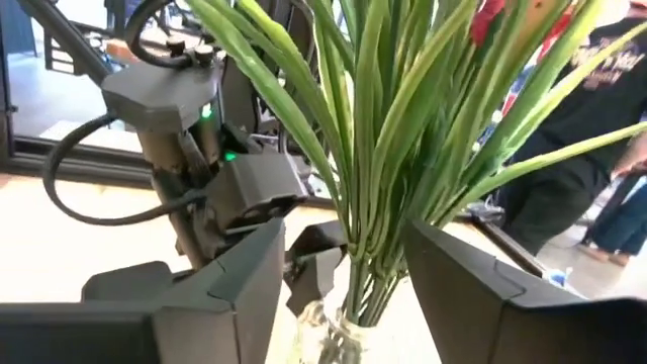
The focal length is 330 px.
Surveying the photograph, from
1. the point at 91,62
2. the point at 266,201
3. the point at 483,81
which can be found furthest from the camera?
the point at 91,62

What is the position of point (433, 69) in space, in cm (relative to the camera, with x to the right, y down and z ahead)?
(3.0, -3.0, 8.8)

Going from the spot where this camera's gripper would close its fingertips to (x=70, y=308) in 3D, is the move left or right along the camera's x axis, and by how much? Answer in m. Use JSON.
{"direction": "left", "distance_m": 0.038}

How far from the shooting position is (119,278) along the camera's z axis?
0.505 ft

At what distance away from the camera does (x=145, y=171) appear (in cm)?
43.4

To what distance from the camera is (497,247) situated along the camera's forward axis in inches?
22.12

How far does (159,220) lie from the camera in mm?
377

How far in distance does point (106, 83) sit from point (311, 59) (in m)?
0.204

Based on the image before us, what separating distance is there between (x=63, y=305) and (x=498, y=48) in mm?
100

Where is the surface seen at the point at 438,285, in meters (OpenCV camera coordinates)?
(0.030, 0.027, 0.083)

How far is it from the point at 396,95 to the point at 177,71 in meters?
0.154

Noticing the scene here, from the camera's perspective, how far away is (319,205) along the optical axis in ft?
1.685

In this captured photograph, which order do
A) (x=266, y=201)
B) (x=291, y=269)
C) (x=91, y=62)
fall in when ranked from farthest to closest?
(x=91, y=62)
(x=291, y=269)
(x=266, y=201)

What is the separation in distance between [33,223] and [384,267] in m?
0.365

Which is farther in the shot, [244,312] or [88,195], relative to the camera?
[88,195]

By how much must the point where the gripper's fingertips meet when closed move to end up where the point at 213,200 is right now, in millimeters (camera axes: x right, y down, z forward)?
(-73, -6, 83)

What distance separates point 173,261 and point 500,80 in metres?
0.328

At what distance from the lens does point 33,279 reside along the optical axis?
266 mm

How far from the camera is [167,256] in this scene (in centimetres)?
33.1

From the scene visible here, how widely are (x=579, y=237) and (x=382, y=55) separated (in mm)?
3578

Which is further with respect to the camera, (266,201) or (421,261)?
(266,201)

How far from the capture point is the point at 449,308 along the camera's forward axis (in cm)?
7.8

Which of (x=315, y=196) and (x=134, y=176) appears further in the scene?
(x=315, y=196)

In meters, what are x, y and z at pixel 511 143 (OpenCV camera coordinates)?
(0.058, -0.011, 0.100)

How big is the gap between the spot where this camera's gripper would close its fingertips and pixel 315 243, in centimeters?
13.3

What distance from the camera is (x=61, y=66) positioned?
4.120ft

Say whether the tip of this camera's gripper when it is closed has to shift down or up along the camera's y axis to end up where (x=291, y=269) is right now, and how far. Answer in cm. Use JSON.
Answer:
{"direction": "down", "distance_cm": 4.4}
